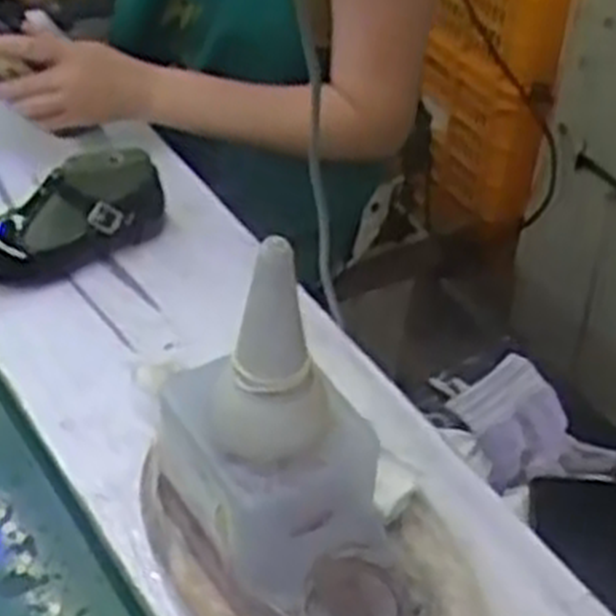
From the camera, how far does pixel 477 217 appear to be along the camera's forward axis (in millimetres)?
2074

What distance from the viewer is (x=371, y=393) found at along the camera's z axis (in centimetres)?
86.4

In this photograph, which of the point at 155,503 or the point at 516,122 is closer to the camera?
the point at 155,503

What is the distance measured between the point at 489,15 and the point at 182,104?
895mm

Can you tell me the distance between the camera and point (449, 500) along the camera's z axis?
2.568 ft

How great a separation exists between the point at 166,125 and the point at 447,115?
39.66 inches

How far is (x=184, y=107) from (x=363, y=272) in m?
0.306

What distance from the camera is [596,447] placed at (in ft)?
3.026

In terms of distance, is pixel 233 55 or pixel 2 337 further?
pixel 233 55

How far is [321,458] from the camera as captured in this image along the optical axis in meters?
0.674

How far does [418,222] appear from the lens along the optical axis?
1.375m

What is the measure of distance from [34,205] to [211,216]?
0.560 feet

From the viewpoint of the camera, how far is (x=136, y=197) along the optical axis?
0.959 m

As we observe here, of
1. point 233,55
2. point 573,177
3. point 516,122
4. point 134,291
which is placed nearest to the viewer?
point 134,291

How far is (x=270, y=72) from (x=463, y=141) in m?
0.869

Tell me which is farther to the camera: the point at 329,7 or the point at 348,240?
the point at 348,240

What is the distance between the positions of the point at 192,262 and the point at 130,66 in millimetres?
215

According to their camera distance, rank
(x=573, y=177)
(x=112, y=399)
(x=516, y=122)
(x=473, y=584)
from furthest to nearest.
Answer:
(x=516, y=122) > (x=573, y=177) > (x=112, y=399) > (x=473, y=584)

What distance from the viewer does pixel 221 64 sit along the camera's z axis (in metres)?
1.193

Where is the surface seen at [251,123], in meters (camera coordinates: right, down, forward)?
(-0.054, -0.175, 1.067)

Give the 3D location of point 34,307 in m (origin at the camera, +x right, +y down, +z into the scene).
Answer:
(-0.229, -0.001, 0.931)

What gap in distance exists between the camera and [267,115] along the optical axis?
1059 mm

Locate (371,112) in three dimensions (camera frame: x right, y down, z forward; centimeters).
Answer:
(6.4, -19.8, 113.7)
